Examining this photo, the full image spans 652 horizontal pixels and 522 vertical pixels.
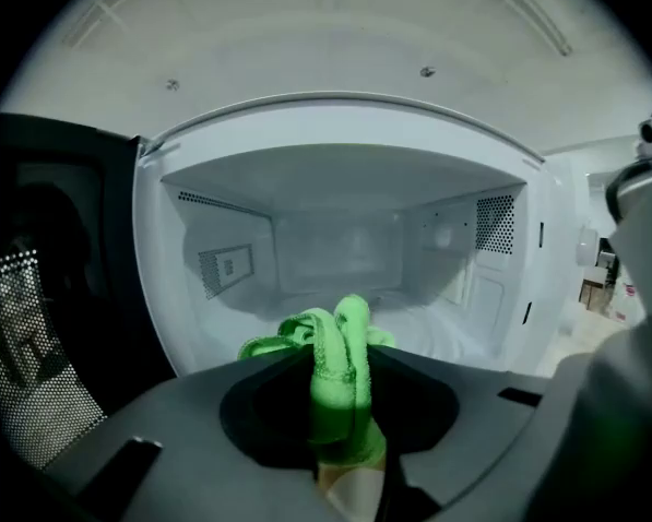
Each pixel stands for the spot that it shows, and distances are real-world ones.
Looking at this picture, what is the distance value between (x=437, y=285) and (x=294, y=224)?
31.3 centimetres

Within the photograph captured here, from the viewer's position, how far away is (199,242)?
17.2cm

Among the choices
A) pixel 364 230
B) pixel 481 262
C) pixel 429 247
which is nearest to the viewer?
pixel 481 262

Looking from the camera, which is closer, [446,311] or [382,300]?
[446,311]

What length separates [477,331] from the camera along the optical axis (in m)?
0.150

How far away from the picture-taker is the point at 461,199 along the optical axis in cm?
17.7

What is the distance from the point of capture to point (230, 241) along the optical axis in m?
0.236

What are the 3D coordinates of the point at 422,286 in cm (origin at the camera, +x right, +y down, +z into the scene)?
(19.0, 5.1, 29.3)

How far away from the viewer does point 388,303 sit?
0.990 ft

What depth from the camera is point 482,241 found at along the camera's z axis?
0.492 ft

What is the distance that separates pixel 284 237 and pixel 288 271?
0.080 meters

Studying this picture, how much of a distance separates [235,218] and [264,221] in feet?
0.329

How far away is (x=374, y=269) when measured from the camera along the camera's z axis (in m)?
0.389

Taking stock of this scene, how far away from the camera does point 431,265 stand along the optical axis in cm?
26.0

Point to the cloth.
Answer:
[343,376]

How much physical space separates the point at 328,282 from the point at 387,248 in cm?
16.4

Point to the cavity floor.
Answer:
[426,330]

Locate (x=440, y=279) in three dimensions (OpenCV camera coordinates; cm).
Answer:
(18.8, 3.0, 23.5)

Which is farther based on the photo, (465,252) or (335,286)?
(335,286)
